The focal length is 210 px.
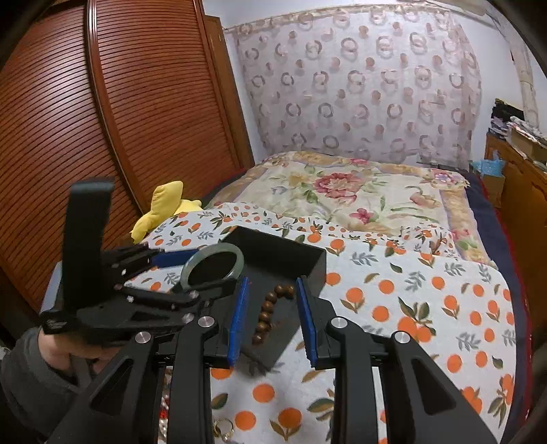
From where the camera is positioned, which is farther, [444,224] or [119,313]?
[444,224]

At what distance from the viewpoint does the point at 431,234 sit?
483mm

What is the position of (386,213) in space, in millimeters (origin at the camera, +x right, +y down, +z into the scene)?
(467, -68, 769)

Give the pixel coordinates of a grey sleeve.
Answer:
(24, 383)

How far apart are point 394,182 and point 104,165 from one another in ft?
4.47

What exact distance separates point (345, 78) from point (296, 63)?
1.566 ft

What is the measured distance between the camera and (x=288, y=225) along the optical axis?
2.249 ft

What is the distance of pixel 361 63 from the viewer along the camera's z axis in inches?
49.38

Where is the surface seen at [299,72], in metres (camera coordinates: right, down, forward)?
(0.255, -1.476, 1.549)

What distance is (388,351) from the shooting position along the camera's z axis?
6.2 cm

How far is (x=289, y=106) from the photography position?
181.4cm

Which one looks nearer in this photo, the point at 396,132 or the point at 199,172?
the point at 199,172

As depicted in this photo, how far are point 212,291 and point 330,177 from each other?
108.4 centimetres

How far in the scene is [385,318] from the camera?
19.2 centimetres

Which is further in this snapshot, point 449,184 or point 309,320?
point 449,184

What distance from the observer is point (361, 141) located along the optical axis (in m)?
1.73

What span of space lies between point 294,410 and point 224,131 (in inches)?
52.97

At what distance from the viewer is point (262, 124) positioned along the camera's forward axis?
207.2cm
